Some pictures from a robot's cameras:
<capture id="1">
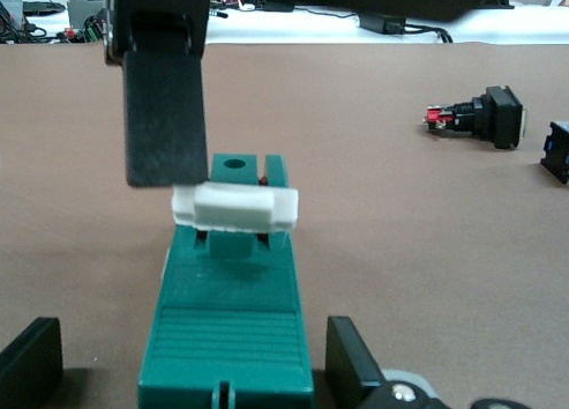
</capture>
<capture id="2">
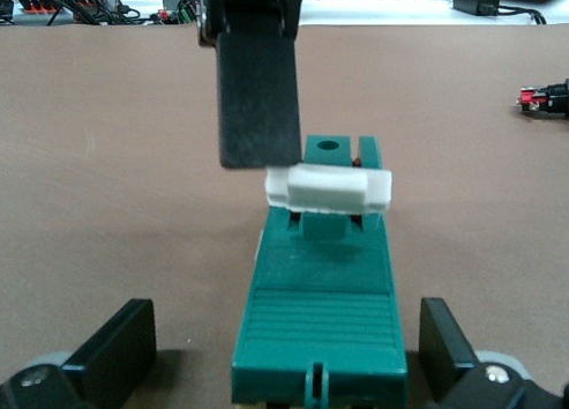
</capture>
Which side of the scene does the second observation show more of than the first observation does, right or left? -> left
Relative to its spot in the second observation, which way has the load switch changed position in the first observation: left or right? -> left
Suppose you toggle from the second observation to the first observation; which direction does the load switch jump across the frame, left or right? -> left
